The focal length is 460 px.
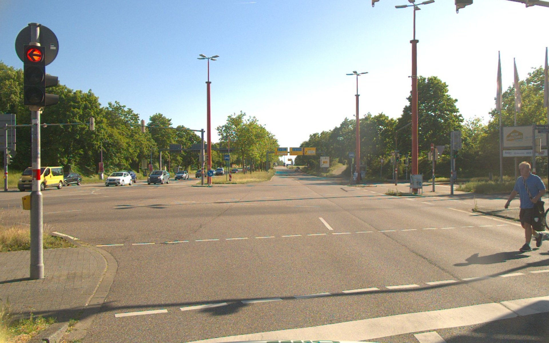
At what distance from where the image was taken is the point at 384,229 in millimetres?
12516

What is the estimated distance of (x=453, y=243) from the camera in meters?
10.1

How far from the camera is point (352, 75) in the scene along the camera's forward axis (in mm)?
55478

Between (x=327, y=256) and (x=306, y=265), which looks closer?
(x=306, y=265)

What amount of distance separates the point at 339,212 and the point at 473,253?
27.8ft

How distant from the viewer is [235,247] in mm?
9556

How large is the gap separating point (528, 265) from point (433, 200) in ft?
53.7

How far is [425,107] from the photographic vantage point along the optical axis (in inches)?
2548

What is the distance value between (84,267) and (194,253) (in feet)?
6.80

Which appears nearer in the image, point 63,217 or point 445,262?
point 445,262

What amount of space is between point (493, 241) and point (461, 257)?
8.22ft

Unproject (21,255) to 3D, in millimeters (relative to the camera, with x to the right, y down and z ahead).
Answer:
(-4829, 1543, 8661)

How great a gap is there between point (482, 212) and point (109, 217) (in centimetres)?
1345

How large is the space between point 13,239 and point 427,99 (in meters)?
63.7

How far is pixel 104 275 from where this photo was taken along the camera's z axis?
7.03 meters

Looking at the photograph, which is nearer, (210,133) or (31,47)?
(31,47)

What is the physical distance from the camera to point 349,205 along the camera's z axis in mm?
20570

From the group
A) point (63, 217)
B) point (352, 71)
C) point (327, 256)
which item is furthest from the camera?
point (352, 71)

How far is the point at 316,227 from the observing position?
12.6 m

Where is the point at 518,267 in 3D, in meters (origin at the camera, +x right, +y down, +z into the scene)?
(3.95, 1.55, 7.62)

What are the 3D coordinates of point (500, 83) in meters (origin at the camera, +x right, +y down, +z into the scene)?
(16.82, -6.16, 35.08)

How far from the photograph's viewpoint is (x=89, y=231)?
1177cm

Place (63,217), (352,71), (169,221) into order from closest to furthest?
(169,221) → (63,217) → (352,71)
